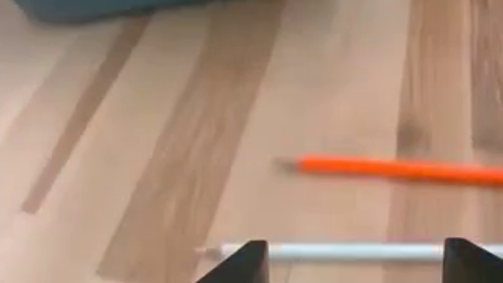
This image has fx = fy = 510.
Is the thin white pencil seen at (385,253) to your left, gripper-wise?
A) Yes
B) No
B
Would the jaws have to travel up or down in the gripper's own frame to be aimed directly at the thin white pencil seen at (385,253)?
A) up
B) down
B
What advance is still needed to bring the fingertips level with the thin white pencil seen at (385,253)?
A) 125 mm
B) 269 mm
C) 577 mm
A
